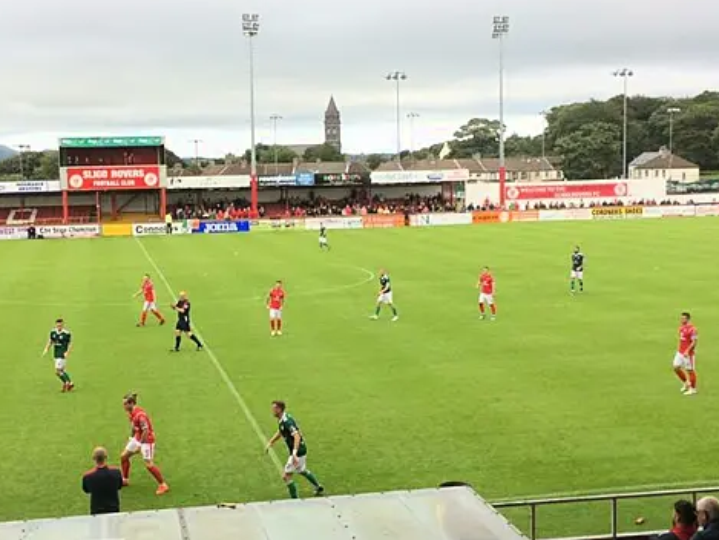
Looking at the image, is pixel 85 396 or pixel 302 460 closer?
pixel 302 460

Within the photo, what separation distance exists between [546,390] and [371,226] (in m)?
49.7

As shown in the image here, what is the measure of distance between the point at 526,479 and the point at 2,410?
33.4 feet

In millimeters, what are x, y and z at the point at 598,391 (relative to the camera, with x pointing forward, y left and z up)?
(18624, -4716, -2425)

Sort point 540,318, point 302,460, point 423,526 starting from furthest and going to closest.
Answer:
1. point 540,318
2. point 302,460
3. point 423,526

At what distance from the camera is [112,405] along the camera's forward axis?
1782 centimetres

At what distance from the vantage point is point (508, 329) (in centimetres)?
2527

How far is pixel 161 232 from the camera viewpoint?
212ft

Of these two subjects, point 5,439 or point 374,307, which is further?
point 374,307

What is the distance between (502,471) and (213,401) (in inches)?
262

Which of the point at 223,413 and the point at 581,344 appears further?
the point at 581,344

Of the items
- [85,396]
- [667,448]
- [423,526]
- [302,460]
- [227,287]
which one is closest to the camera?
[423,526]

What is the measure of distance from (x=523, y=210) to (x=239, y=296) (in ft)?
147

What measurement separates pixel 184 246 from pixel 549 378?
36546mm

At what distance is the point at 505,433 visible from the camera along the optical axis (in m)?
15.8

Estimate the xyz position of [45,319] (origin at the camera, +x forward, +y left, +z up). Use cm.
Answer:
(2751, 970, -154)

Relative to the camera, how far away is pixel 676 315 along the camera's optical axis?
27346 millimetres

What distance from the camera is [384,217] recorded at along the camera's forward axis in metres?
70.2

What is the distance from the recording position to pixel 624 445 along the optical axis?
15.2 metres

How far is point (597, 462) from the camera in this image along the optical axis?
14378 mm

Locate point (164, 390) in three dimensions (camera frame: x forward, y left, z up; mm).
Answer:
(18993, 4107, -2543)

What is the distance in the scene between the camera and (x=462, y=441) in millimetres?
15390

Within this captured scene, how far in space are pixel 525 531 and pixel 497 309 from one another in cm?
1690
